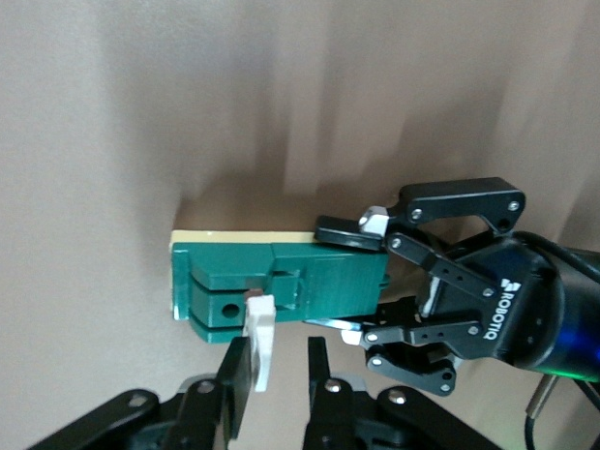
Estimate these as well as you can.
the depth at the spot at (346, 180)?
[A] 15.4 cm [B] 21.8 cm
[B]
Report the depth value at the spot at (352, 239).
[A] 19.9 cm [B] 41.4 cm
[A]
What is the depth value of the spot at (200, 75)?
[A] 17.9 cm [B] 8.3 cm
[A]
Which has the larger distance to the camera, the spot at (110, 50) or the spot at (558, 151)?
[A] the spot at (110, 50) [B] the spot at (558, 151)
[B]
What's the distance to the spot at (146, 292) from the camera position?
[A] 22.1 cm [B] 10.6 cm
[A]
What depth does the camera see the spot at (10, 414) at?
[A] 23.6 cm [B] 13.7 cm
[A]
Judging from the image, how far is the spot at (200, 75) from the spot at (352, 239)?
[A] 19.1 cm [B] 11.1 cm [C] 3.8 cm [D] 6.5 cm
[B]
